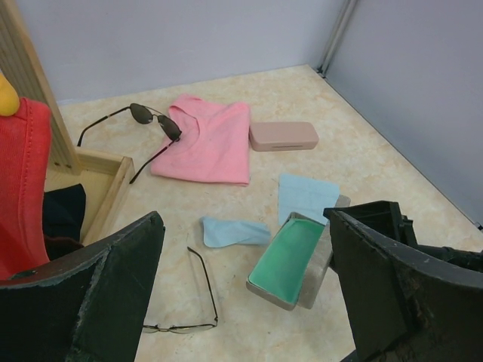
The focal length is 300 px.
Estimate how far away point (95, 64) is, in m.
0.637
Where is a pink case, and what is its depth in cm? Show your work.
Position in the image: (269, 136)
Endpoints: (249, 137), (317, 134)
Size in the image = sqrt((317 - 249)^2 + (137 - 134)^2) = 68 px
Actual size: about 16.8 cm
Distance from the camera = focal length * actual size / size in the image = 300 * 16.8 / 68 = 74.1 cm
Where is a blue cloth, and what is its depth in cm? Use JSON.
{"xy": [220, 233], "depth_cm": 52.3}
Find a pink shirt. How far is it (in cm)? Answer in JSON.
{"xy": [210, 154], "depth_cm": 62.0}
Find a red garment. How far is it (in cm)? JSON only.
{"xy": [24, 131], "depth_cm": 12.5}
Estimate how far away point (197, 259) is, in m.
0.501
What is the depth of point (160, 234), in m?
0.143
